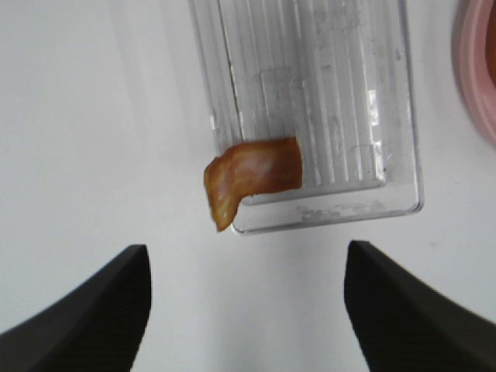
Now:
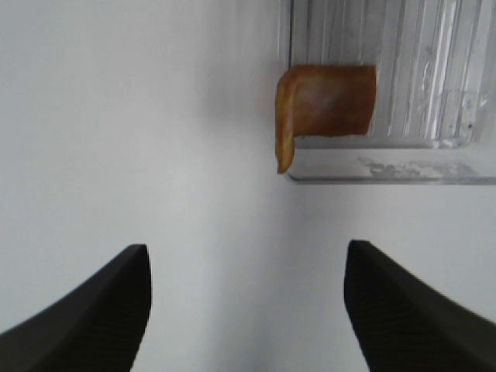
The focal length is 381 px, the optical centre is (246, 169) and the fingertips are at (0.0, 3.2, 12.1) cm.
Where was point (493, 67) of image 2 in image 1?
[389, 123]
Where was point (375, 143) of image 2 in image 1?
[309, 193]
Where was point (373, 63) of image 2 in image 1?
[294, 134]
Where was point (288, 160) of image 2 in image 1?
[227, 221]
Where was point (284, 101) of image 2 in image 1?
[212, 181]
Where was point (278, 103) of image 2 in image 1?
[206, 184]
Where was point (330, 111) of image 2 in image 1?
[269, 173]
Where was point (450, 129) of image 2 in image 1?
[369, 174]
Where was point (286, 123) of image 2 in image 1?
[218, 196]
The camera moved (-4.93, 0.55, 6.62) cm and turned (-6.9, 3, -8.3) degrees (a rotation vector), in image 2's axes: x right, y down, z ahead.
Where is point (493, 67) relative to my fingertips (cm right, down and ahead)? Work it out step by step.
In image 1: (389, 123)
Lens distortion: small
With the camera's turn undone = (389, 123) rotated by (6.9, -3, 8.3) degrees = (378, 97)
Shift in x = 378 - 493 = -115 px
Pixels from centre = 378 - 246 = 132 px
Depth = (focal length * move right - pixels from centre * move ahead) / shift = (381 * (-4.93) - 132 * 6.62) / (-115) = (-1878.33 - 873.84) / (-115) = -2752.17 / (-115) = 23.9 cm
Right of the camera ~ 15.3 cm
Down from the camera ~ -6.3 cm
From the fingertips = (right, down, depth) - fingertips = (15.3, -6.3, 23.9) - (0.0, 3.2, 12.1) = (15.3, -9.5, 11.8) cm
Between the fingers? no
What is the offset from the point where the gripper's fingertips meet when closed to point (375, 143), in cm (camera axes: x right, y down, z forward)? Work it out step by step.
In image 1: (309, 193)
Lens distortion: small
With the camera's turn undone = (309, 193) rotated by (6.9, -3, 8.3) degrees = (288, 155)
Shift in x = 288 - 375 = -87 px
Pixels from centre = 288 - 246 = 42 px
Depth = (focal length * move right - pixels from centre * move ahead) / shift = (381 * (-4.93) - 42 * 6.62) / (-87) = (-1878.33 - 278.04) / (-87) = -2156.37 / (-87) = 24.8 cm
Right of the camera = (x - centre x) * depth / focal length = (375 - 246) * 24.8 / 381 = 8.4 cm
Down from the camera = (y - centre y) * depth / focal length = (143 - 169) * 24.8 / 381 = -1.7 cm
From the fingertips = (right, down, depth) - fingertips = (8.4, -1.7, 24.8) - (0.0, 3.2, 12.1) = (8.4, -4.9, 12.7) cm
Between the fingers? no
